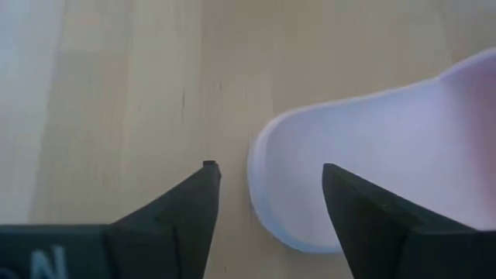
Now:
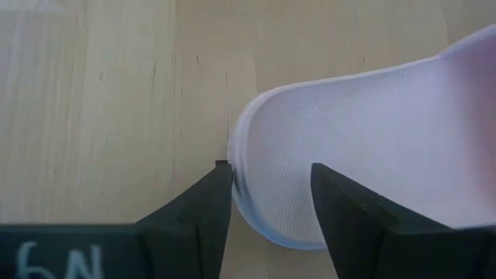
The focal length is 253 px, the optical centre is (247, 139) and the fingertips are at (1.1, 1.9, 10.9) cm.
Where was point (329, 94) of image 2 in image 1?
[337, 114]
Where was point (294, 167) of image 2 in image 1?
[308, 176]
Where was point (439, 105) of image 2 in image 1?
[441, 122]
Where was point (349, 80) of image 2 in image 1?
[356, 101]
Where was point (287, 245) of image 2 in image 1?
[303, 249]
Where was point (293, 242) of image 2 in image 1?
[309, 246]
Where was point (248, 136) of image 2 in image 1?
[266, 150]
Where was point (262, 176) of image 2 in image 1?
[279, 187]
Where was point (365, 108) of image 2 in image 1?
[370, 126]
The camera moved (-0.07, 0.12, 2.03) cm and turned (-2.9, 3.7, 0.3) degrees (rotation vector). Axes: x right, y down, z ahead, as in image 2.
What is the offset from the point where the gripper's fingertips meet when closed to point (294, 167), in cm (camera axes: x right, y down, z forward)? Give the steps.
Same point in image 1: (308, 176)
Lens distortion: small
Corrected for the turn = (308, 176) rotated by (2.9, -3.7, -0.3) degrees = (291, 162)
Parallax in y = 162 - 167 = -5 px, too small to triangulate
Depth by eye ~ 11.9 cm
Right of the camera = (x - centre x) * depth / focal length = (294 - 247) * 11.9 / 253 = 2.2 cm
Down from the camera = (y - centre y) * depth / focal length = (167 - 139) * 11.9 / 253 = 1.3 cm
From the fingertips = (right, down, depth) - fingertips = (2.2, 1.3, 11.9) - (1.1, 1.9, 10.9) = (1.1, -0.6, 1.0) cm
Is that point where the fingertips would close? maybe
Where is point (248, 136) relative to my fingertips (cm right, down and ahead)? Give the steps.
Same point in image 1: (266, 150)
Lens distortion: small
Corrected for the turn = (266, 150) rotated by (2.9, -3.7, -0.3) degrees = (250, 137)
Parallax in x = 250 - 248 = 2 px, too small to triangulate
Depth by eye ~ 11.5 cm
Right of the camera = (x - centre x) * depth / focal length = (248 - 247) * 11.5 / 253 = 0.0 cm
Down from the camera = (y - centre y) * depth / focal length = (136 - 139) * 11.5 / 253 = -0.1 cm
From the fingertips = (right, down, depth) - fingertips = (0.0, -0.1, 11.5) - (1.1, 1.9, 10.9) = (-1.1, -2.0, 0.6) cm
Is that point where the fingertips would close? maybe
